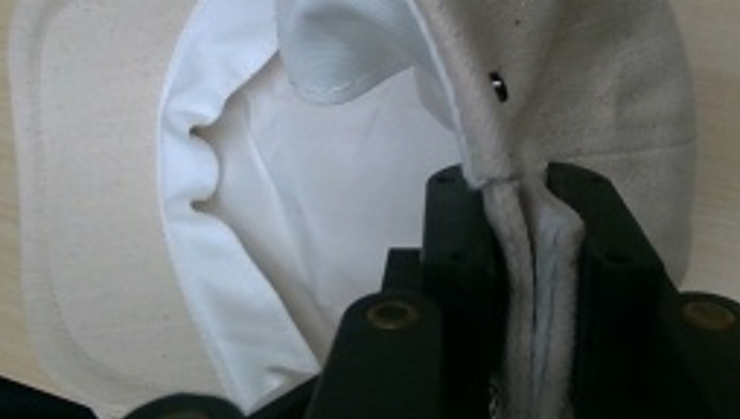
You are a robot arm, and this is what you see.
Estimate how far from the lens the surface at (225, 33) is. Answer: around 0.227 meters
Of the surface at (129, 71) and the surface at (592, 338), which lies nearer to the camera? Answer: the surface at (592, 338)
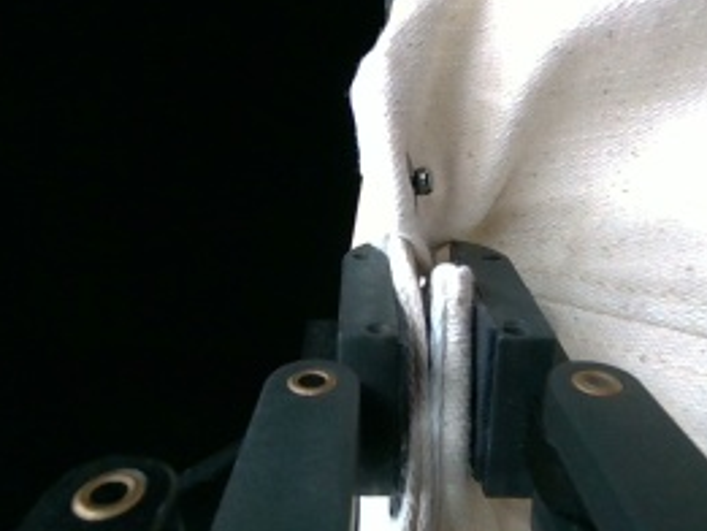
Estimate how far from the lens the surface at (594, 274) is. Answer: around 0.172 meters
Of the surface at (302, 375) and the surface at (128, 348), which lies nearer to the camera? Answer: the surface at (302, 375)
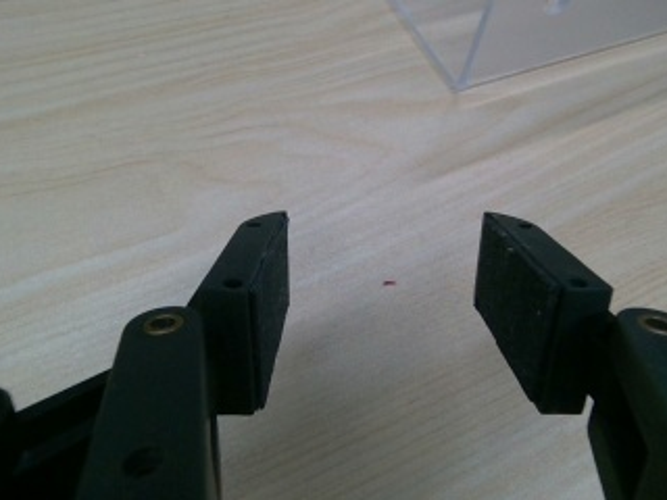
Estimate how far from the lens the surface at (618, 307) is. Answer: around 0.131 meters
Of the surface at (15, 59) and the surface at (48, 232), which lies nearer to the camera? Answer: the surface at (48, 232)
